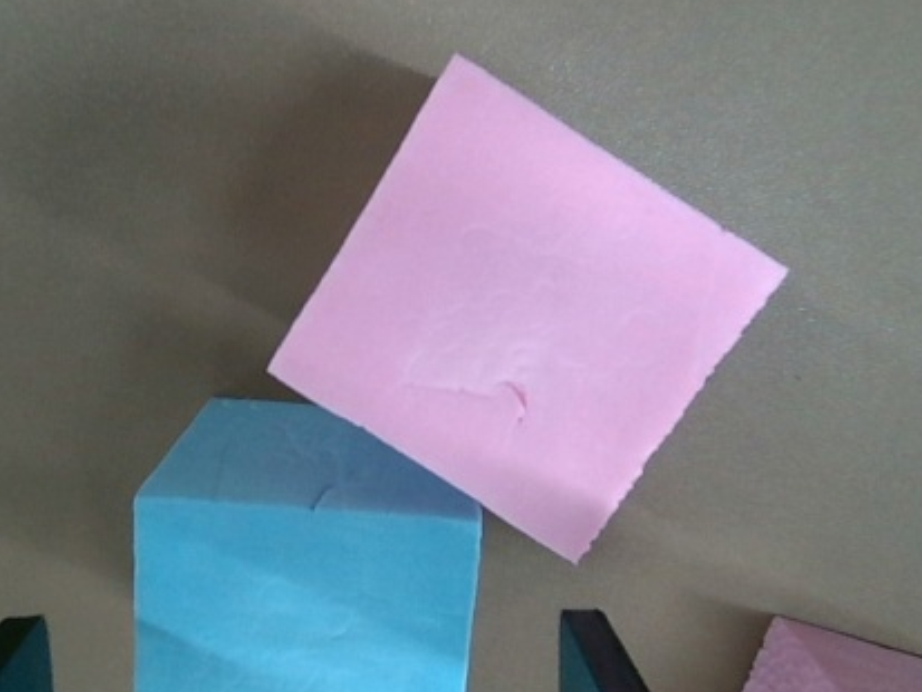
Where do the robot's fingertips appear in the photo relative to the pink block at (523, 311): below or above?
below
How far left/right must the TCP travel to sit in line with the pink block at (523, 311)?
right by 0.036m
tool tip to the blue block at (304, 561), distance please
0.020m
